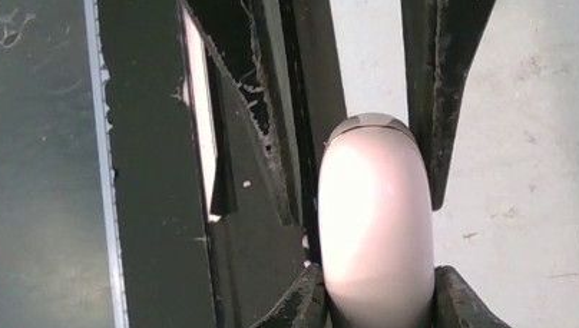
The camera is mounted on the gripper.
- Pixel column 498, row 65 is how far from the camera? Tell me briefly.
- It's 32.8 cm away.
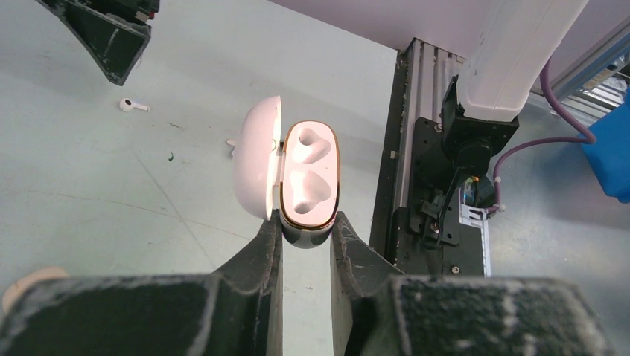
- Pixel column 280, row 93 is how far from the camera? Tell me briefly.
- It's 46.4 cm away.
